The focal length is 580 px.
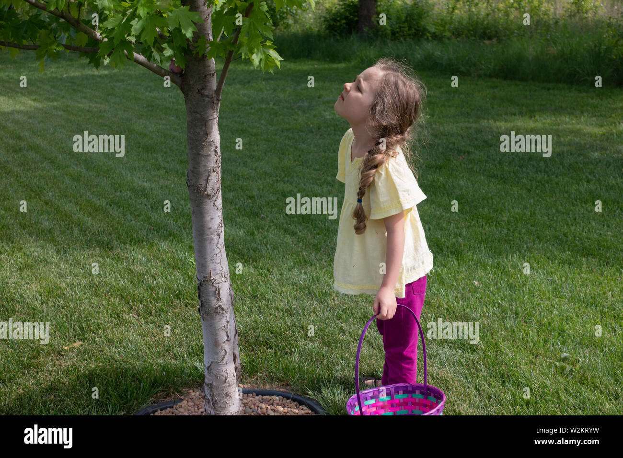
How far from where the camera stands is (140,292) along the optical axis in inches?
162

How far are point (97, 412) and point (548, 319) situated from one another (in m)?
2.70

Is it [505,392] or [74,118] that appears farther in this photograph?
[74,118]

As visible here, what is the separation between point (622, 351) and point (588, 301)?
0.64 metres

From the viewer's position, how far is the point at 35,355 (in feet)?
11.2

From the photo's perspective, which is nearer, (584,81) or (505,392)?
(505,392)

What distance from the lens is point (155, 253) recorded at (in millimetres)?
4762

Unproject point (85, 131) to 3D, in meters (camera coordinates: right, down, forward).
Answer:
(-3.52, -1.52, 9.02)

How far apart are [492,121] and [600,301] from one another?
18.2 ft

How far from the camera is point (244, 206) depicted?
5926 mm

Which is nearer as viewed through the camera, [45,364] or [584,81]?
[45,364]

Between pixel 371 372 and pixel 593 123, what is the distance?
687 cm

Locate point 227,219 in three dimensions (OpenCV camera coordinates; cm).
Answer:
(-80, -9, 558)

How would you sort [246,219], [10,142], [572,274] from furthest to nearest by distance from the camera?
[10,142]
[246,219]
[572,274]

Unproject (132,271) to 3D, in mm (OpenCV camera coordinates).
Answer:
(-1374, 329, 4453)

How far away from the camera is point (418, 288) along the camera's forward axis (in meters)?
2.79

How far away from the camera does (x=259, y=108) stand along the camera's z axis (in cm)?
1063

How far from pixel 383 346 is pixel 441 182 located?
346 centimetres

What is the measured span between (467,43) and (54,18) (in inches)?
488

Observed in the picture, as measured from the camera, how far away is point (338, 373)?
10.5 ft

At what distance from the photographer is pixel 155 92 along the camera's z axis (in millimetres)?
12297

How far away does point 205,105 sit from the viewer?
2424 mm
